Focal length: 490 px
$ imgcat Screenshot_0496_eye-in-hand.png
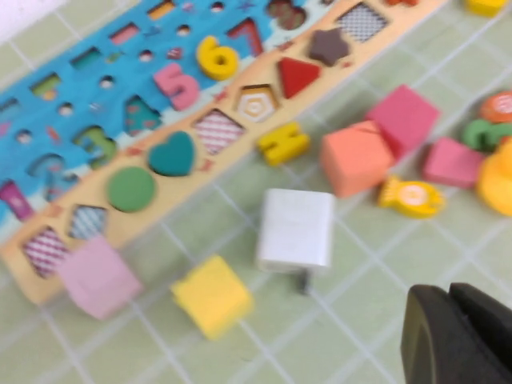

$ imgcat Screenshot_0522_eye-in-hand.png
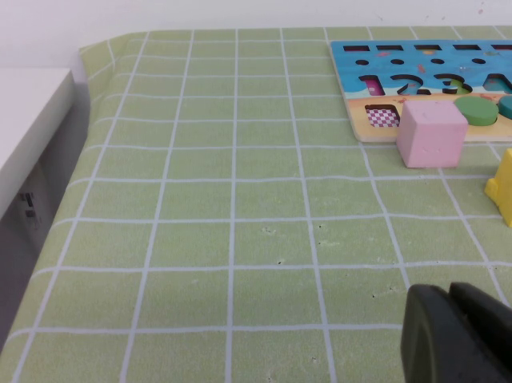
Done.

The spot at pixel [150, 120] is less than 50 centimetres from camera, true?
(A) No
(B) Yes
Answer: (B) Yes
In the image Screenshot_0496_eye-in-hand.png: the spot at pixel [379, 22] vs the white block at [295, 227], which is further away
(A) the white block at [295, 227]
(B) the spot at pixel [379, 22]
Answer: (B) the spot at pixel [379, 22]
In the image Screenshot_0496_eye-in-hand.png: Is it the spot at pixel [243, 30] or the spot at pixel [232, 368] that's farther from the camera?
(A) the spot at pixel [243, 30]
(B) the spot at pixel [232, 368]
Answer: (A) the spot at pixel [243, 30]
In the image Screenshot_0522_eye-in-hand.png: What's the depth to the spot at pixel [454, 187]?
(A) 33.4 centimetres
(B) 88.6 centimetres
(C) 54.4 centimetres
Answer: (A) 33.4 centimetres
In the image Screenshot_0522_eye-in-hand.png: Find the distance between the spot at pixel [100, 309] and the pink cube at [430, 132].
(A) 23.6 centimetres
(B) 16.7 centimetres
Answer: (A) 23.6 centimetres
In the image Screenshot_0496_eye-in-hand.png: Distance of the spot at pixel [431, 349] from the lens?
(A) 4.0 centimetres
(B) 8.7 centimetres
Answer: (B) 8.7 centimetres
